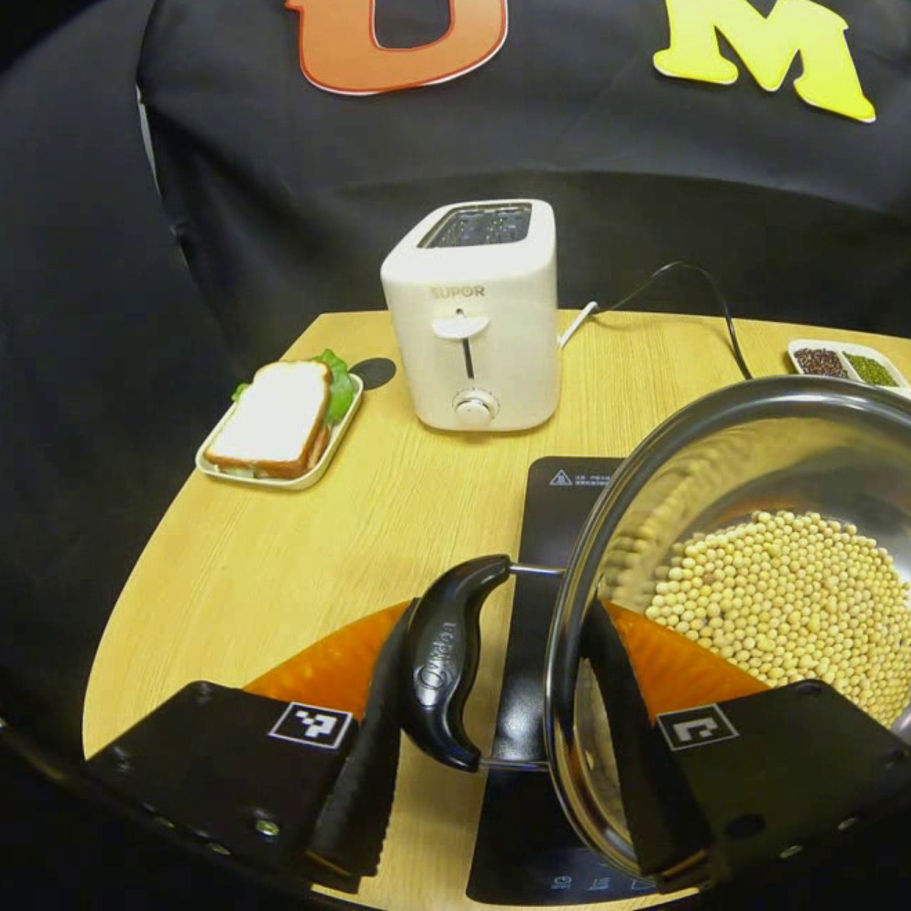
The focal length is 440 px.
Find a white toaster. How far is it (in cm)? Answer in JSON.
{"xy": [470, 273], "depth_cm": 25.9}
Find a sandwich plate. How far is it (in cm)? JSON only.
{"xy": [304, 480], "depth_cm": 29.7}
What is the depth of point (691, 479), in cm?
18.4
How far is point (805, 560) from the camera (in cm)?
18.4
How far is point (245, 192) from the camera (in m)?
0.437
